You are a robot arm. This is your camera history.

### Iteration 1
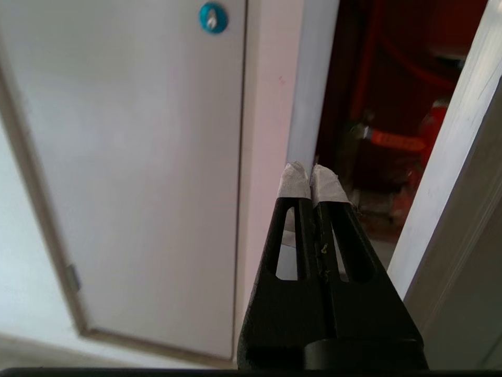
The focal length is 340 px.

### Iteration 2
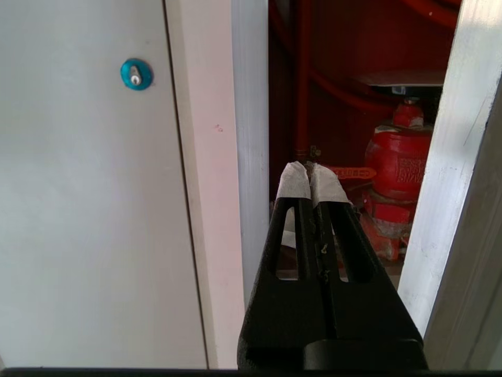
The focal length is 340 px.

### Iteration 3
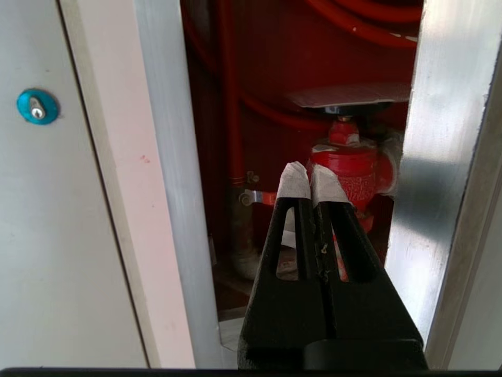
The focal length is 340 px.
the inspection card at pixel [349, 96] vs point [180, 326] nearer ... the inspection card at pixel [349, 96]
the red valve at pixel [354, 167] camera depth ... 45 cm
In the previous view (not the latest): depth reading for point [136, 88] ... 59 cm
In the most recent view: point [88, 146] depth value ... 55 cm
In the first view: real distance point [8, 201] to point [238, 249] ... 61 cm
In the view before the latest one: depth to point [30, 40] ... 57 cm
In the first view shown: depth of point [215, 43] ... 63 cm
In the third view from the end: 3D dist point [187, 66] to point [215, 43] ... 7 cm
